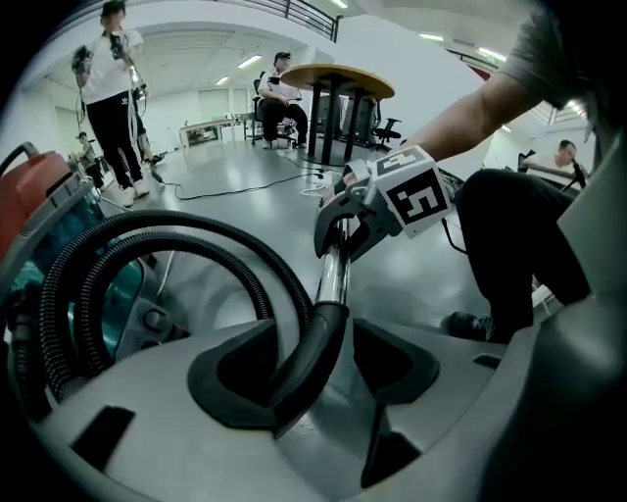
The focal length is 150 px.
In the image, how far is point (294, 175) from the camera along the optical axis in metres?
0.95

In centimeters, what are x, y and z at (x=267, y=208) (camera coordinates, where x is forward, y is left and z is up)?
(63.3, 20.2, 17.8)

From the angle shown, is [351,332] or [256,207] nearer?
[351,332]

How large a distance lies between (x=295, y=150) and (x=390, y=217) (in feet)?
6.12

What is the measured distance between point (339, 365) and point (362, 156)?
90.90 inches

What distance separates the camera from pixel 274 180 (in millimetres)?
864

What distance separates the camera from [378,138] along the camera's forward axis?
2.49 m

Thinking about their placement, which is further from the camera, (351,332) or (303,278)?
(303,278)

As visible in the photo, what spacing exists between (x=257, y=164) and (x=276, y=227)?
0.94m

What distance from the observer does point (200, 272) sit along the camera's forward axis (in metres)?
0.37

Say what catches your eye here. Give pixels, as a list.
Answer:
- black curved hose handle (312, 346)

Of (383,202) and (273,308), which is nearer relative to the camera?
(383,202)

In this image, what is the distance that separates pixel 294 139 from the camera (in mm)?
1767

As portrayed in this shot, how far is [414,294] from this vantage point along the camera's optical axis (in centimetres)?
38.4

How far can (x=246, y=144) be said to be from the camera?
78.75 inches

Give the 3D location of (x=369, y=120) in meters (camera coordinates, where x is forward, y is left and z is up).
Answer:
(2.272, -1.105, 2.521)

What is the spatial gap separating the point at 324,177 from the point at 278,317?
2.750 feet

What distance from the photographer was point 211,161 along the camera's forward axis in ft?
4.10
